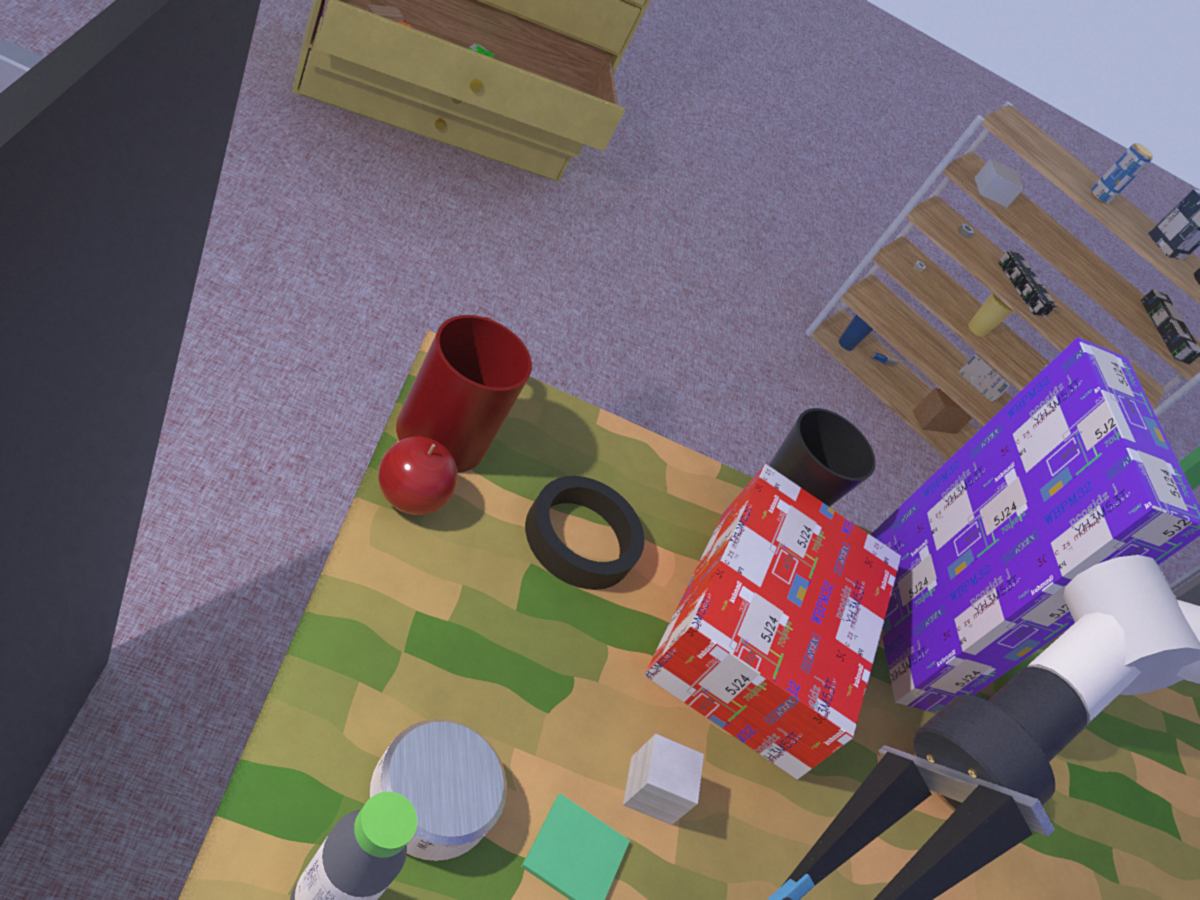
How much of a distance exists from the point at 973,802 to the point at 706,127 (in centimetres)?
308.2

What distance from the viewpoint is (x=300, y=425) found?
76.33 inches

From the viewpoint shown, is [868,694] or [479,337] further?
[868,694]

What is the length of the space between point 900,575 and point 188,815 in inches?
39.96

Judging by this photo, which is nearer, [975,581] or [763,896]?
[763,896]

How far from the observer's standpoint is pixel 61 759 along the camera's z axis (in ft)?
4.648

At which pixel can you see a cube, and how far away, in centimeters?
[663,779], 75.4 centimeters

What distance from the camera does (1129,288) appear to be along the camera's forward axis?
2519 millimetres

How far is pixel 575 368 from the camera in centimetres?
236.9

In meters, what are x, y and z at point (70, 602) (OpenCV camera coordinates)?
(-0.542, 0.156, 1.096)

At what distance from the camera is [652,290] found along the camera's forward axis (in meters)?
2.687

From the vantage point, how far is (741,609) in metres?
0.836

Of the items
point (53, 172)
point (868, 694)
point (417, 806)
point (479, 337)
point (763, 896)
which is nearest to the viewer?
point (53, 172)

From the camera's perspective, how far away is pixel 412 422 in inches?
34.53

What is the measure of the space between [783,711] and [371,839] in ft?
1.223

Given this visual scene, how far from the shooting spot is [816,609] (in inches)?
34.33

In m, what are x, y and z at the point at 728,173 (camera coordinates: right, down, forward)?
(0.390, -0.840, 3.251)

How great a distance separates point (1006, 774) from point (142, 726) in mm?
1279
